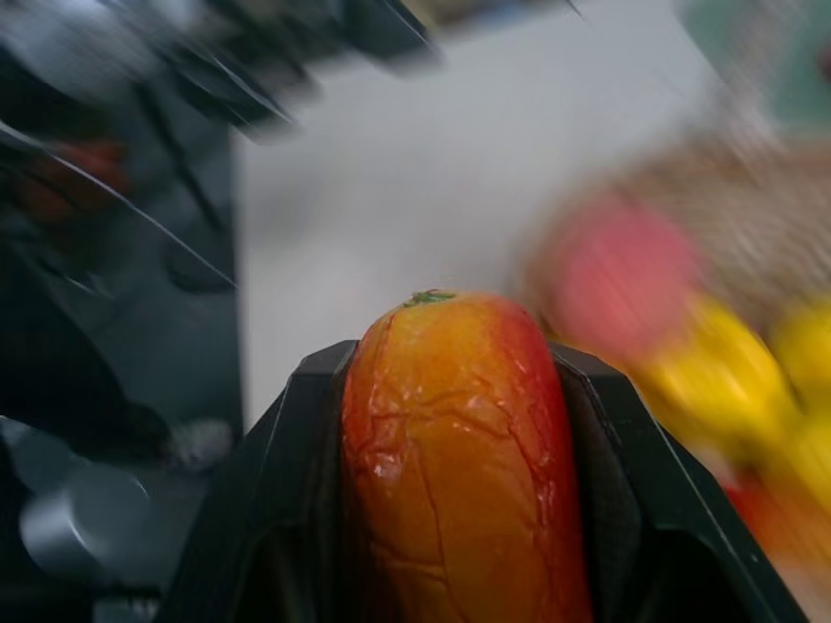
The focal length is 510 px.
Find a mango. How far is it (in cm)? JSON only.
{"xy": [455, 454], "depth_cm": 6.2}
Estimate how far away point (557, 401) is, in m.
0.07
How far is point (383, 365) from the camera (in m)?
0.07
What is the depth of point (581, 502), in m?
0.07
